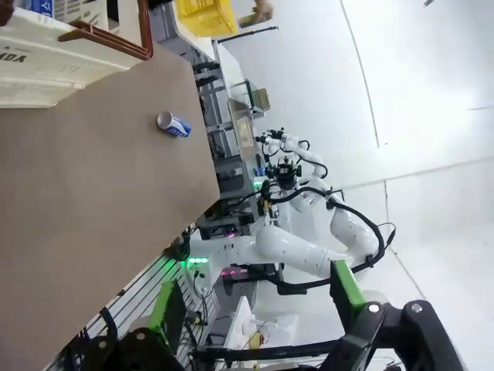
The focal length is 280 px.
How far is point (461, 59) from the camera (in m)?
3.339
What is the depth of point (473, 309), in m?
2.258
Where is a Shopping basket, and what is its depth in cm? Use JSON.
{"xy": [54, 54], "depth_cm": 20.6}
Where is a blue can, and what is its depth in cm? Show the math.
Location: (174, 124)
Opposite edges: (168, 134), (177, 117)
Size in the image = sqrt((177 - 168)^2 + (134 - 117)^2) = 19 px
Real size ≈ 5.5 cm
Distance from the camera = focal length * real size / size in the image = 280 * 5.5 / 19 = 81.1 cm
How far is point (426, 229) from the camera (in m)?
4.147
